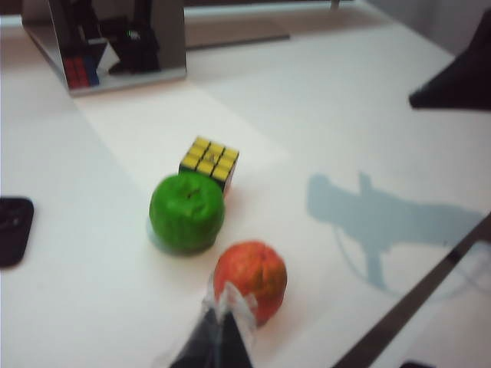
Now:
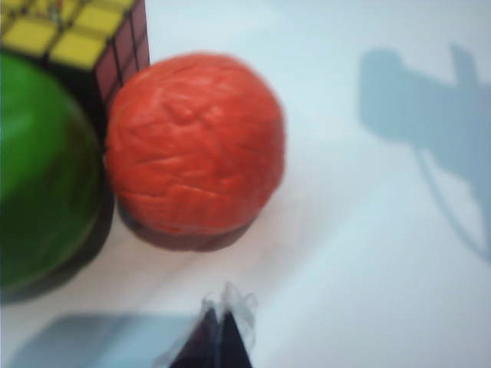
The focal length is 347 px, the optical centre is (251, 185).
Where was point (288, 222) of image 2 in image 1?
[282, 246]
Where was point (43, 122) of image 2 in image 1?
[218, 197]
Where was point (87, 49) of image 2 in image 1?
[223, 174]
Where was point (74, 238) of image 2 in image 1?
[215, 233]
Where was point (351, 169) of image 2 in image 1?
[311, 229]
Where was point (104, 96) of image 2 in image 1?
[223, 189]
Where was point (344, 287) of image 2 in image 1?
[301, 273]
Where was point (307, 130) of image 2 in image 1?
[294, 210]
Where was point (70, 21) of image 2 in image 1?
[217, 163]
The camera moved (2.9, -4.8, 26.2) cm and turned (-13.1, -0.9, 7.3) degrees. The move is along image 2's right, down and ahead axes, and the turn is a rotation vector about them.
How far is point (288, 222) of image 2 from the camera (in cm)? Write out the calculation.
Same point in image 1: (282, 246)
Lens distortion: small
Corrected for the turn = (282, 246) rotated by (13.1, 0.9, -7.3) degrees = (289, 162)
Parallax in y = 162 − 222 = -60 px
Pixels from centre = 162 − 185 = -23 px
Depth = (focal length × move down − pixels from centre × move ahead) ÷ parallax = (347 × (-4.8) − (-23) × 26.2) ÷ (-60) = (-1665.6 − (-602.6)) ÷ (-60) = -1063 ÷ (-60) = 17.7 cm
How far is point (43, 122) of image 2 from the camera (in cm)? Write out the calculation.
Same point in image 1: (218, 197)
Lens distortion: small
Corrected for the turn = (218, 197) rotated by (13.1, 0.9, -7.3) degrees = (220, 121)
Parallax in x = 220 − 43 = 177 px
Pixels from centre = 220 − 251 = -31 px
Depth = (focal length × move right − pixels from centre × move ahead) ÷ parallax = (347 × 2.9 − (-31) × 26.2) ÷ 177 = (1006.3 − (-812.2)) ÷ 177 = 1818.5 ÷ 177 = 10.3 cm
